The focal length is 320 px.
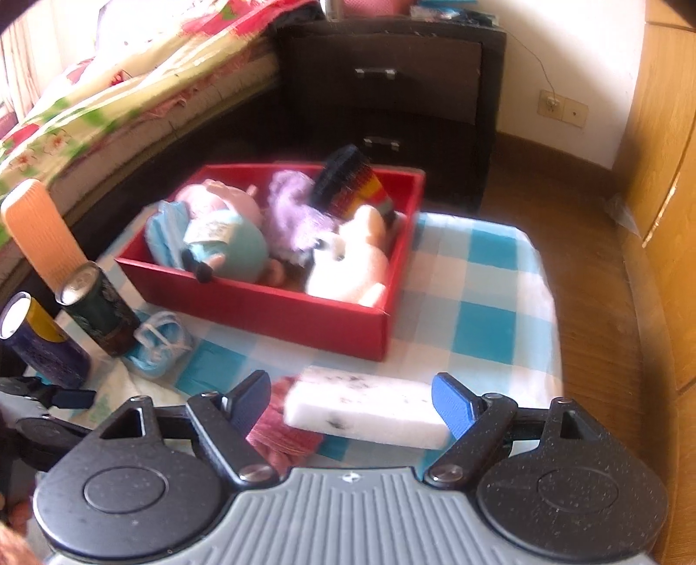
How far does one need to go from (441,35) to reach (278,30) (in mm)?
400

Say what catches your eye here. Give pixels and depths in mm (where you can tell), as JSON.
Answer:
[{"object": "white sponge block", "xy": [369, 406], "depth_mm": 180}, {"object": "orange ribbed cylinder", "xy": [43, 234]}, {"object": "blue face mask", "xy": [158, 343], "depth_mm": 248}, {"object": "red box", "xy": [278, 312], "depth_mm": 243}, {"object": "bed", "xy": [108, 87]}, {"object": "dark blue can", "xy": [39, 343]}]

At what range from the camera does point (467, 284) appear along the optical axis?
299 millimetres

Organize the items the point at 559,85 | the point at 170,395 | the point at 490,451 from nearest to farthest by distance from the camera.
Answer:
1. the point at 490,451
2. the point at 170,395
3. the point at 559,85

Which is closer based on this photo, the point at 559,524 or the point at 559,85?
the point at 559,524

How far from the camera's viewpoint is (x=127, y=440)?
0.057 m

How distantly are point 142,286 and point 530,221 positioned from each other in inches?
34.62

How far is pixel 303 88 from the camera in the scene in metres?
0.682

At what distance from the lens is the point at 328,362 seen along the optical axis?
10.41 inches

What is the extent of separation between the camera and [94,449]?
5.1 cm

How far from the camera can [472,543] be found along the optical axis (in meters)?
0.038

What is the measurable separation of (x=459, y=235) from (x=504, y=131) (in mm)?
833

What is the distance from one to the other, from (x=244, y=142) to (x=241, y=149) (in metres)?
0.021

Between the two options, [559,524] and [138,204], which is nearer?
[559,524]

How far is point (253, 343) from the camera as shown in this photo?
0.922ft

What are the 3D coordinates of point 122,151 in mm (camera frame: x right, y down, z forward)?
(-386, -256, 402)

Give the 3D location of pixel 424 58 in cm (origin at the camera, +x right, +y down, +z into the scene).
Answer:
(15.3, -50.6, 51.4)

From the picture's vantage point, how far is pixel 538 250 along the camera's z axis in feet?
2.285
